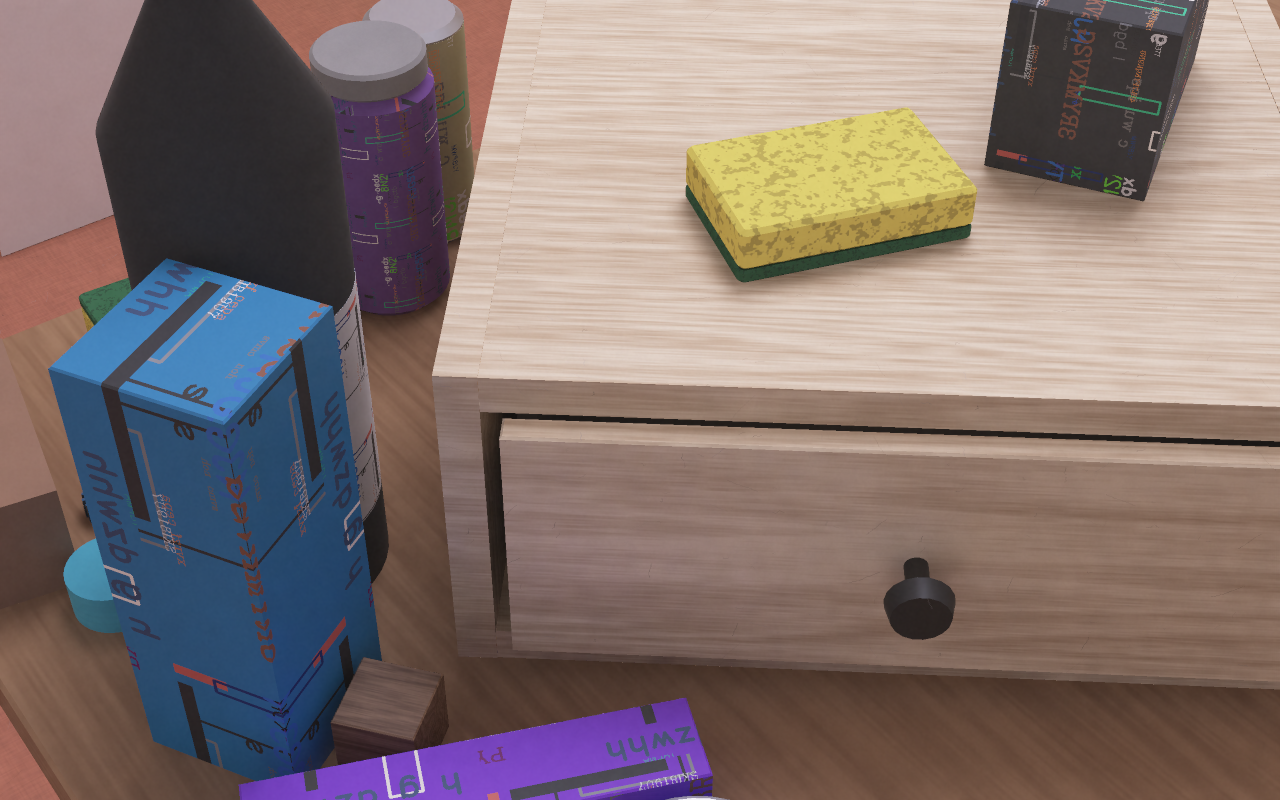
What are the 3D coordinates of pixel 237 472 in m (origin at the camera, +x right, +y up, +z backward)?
(-0.135, -0.024, -0.589)

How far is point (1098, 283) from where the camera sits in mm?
704

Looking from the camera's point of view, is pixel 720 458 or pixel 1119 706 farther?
pixel 1119 706

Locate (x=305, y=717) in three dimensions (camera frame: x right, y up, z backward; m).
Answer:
(-0.132, -0.125, -0.691)

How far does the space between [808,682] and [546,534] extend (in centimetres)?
14.2

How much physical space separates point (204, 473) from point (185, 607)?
8.1 cm

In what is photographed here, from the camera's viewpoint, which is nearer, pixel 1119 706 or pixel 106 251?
pixel 1119 706

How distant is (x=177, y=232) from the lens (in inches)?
25.17

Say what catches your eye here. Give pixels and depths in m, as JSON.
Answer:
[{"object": "sponge", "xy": [828, 193], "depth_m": 0.706}, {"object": "box", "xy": [225, 512], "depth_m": 0.603}]

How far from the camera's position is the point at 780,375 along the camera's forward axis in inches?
25.98

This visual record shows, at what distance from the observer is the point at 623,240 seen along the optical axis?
0.724 metres

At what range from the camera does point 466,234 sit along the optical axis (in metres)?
0.726

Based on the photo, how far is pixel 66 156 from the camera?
6.722 feet

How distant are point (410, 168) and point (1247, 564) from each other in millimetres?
441

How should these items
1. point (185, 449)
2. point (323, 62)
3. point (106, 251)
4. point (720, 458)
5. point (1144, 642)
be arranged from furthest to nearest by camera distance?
point (106, 251) → point (323, 62) → point (1144, 642) → point (720, 458) → point (185, 449)

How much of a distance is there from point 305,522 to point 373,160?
27.8cm

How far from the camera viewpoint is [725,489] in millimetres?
673

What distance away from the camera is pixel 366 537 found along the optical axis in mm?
776
